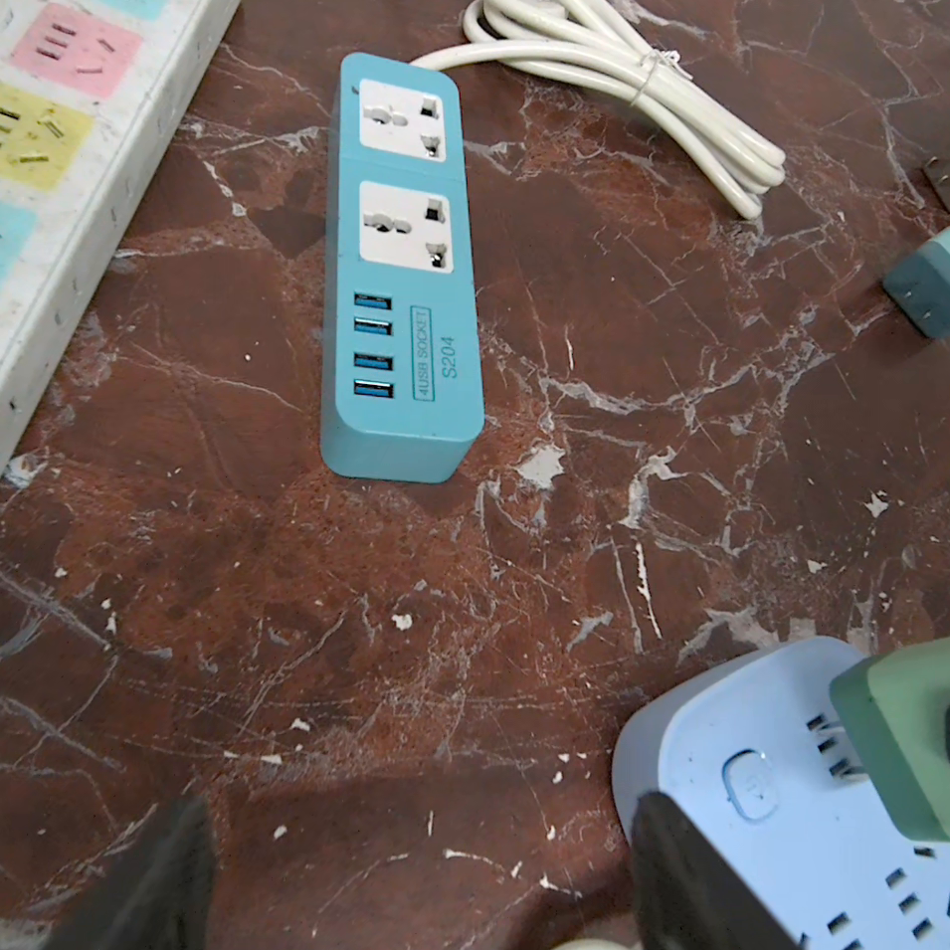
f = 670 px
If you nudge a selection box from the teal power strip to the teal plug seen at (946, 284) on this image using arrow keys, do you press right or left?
Right.
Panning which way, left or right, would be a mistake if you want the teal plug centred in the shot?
Left.
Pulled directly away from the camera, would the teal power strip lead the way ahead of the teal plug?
No.
